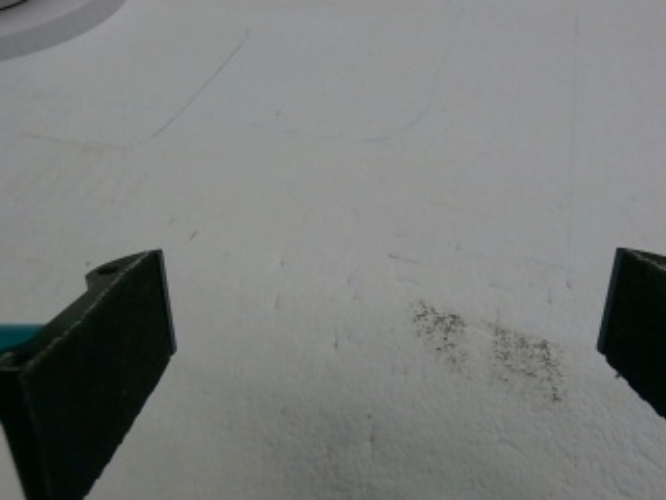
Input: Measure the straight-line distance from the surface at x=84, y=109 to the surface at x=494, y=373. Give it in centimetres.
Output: about 25.5 cm
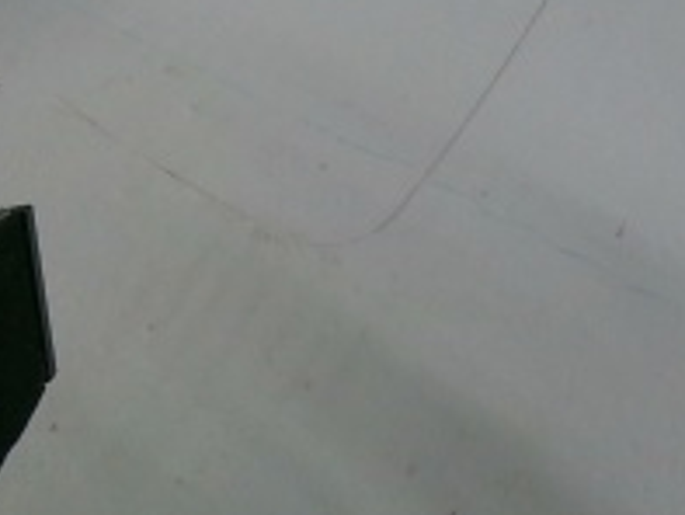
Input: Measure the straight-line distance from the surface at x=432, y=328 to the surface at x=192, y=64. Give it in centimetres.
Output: about 12.4 cm
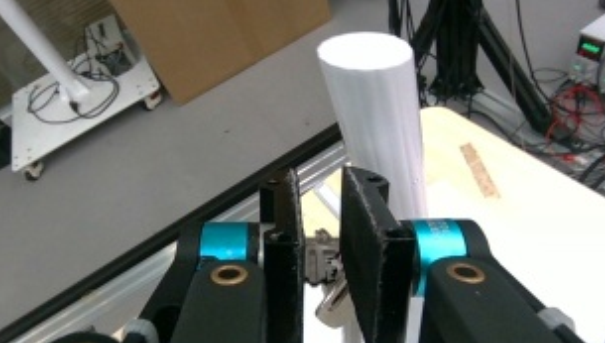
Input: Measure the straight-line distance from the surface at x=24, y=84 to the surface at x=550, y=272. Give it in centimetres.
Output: about 226.9 cm
